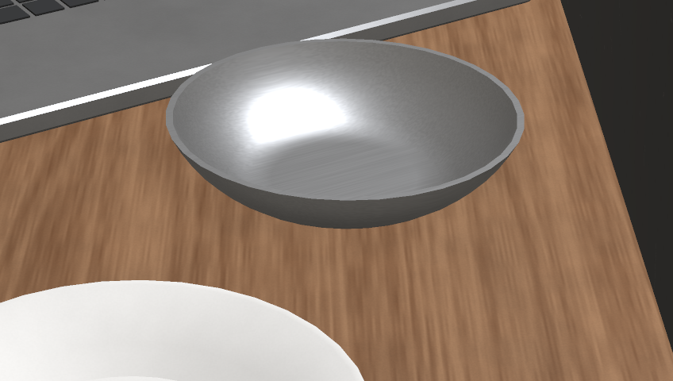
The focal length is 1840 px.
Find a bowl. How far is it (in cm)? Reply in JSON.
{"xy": [344, 130], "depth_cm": 82.9}
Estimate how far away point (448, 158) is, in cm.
80.2
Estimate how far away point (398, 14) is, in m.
0.93
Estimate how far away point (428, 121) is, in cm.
82.2
